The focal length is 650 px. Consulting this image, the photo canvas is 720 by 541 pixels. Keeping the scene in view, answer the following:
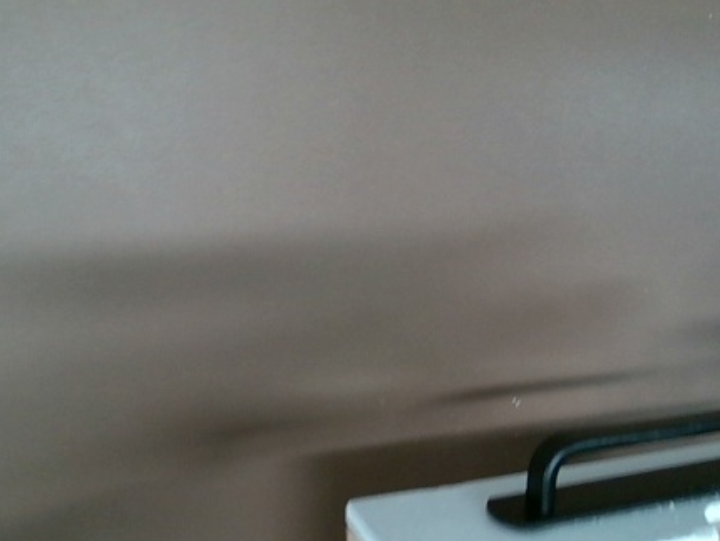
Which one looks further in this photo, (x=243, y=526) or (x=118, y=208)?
(x=243, y=526)

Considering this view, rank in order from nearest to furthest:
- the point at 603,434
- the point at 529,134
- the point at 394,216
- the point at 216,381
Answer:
the point at 603,434 < the point at 216,381 < the point at 394,216 < the point at 529,134

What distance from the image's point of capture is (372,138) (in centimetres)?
38.6

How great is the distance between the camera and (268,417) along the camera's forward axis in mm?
385

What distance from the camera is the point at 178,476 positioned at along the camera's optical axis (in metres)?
0.369

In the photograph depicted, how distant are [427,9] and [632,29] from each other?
14.9 centimetres

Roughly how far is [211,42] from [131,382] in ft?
0.615

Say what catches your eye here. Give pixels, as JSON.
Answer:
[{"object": "handle", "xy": [672, 456]}]

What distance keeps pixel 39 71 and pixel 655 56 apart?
1.248 feet

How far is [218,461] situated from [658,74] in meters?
0.385

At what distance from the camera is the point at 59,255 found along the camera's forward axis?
1.094 ft

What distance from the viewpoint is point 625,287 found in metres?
0.468

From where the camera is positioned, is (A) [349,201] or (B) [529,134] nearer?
(A) [349,201]

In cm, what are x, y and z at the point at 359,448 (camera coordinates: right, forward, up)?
(-0.1, 40.9, -11.4)

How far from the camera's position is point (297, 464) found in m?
0.395

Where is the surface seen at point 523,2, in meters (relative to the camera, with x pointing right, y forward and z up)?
(0.099, 0.411, 0.162)

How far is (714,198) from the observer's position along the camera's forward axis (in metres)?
0.487

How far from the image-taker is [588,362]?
46.6 centimetres
